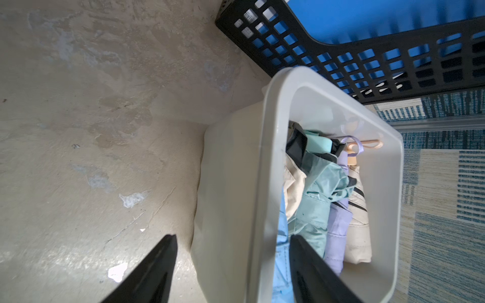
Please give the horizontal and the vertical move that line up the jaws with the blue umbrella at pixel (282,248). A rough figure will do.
Right 0.04 m, then down 0.04 m
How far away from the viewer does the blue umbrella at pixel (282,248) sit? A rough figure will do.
Approximately 0.14 m
